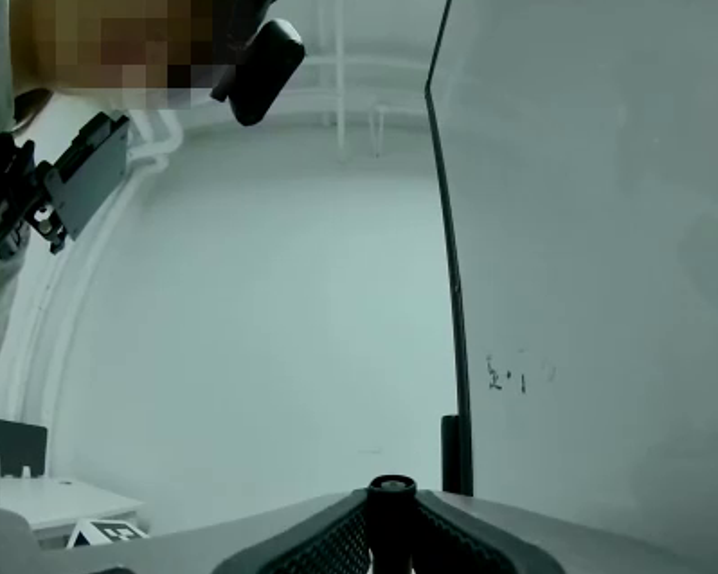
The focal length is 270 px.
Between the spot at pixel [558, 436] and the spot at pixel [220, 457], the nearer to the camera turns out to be the spot at pixel [558, 436].
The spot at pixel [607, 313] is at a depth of 85 mm.
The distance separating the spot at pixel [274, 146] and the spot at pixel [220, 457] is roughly 2007 mm.
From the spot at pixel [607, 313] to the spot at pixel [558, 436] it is 62 mm.
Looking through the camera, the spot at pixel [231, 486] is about 925 mm away.
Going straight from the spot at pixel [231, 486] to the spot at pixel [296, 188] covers 1686 mm.
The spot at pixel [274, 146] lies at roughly 1958 mm from the camera.
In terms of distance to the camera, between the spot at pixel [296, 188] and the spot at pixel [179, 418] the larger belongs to the spot at pixel [296, 188].
